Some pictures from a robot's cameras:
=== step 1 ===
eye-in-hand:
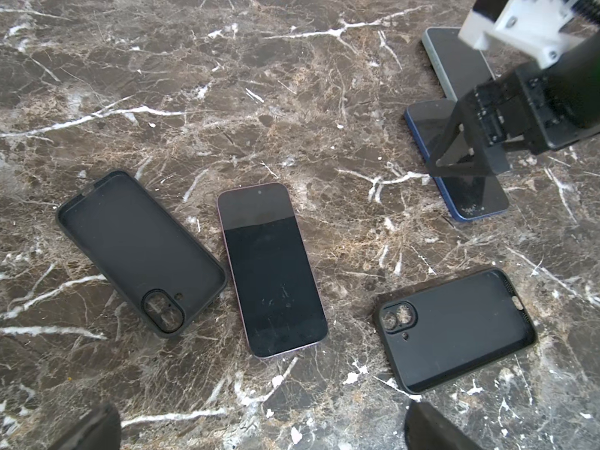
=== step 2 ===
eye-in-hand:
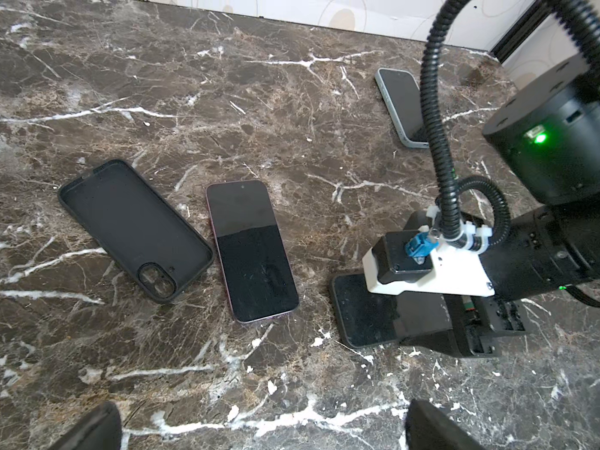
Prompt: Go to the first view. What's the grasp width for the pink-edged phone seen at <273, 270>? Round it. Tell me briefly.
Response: Probably around 7 cm.

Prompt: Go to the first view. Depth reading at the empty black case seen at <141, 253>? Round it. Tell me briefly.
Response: Close to 25 cm.

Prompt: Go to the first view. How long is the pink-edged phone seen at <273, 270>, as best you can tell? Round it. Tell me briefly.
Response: Around 15 cm long.

